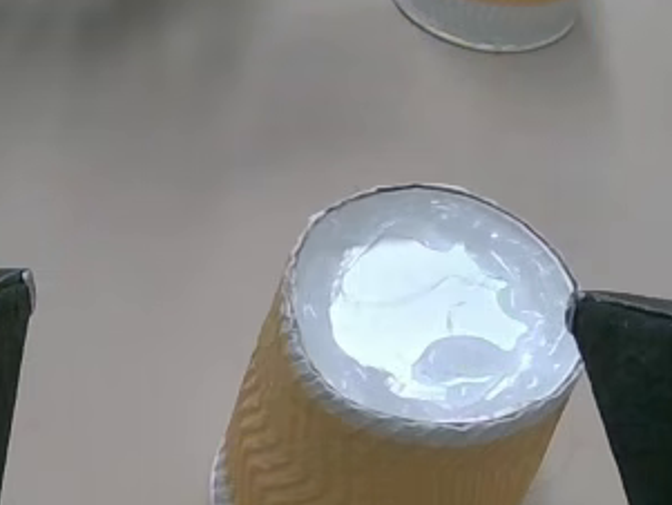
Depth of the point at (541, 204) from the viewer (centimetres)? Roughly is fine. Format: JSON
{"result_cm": 28}

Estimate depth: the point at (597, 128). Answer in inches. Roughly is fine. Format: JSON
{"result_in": 12}

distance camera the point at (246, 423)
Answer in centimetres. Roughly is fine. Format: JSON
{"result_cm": 18}

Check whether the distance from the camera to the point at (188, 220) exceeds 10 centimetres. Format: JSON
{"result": true}

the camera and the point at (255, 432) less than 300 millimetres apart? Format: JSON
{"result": true}

